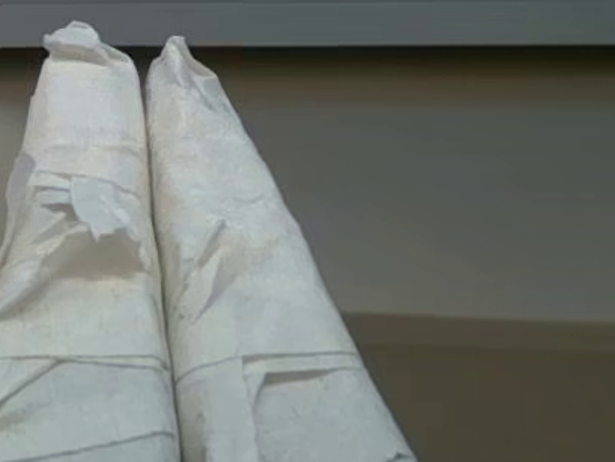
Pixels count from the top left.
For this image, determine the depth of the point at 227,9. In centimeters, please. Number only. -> 39.0
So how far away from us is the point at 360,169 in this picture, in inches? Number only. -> 14.9
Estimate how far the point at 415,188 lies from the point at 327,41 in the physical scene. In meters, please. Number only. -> 0.076
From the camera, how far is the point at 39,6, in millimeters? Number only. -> 373
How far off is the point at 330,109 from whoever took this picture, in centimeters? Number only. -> 40.0
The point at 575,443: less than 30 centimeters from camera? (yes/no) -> no
